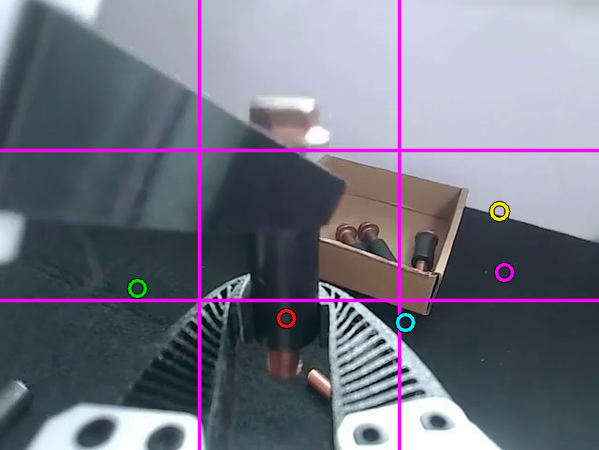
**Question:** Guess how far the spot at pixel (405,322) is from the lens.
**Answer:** about 325 mm

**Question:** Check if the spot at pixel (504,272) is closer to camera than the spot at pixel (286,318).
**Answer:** no

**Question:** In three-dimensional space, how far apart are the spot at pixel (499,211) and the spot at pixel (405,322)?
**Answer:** about 214 mm

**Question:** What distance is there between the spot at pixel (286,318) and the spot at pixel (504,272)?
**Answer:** about 328 mm

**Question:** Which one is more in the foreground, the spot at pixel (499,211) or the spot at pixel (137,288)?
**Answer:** the spot at pixel (137,288)

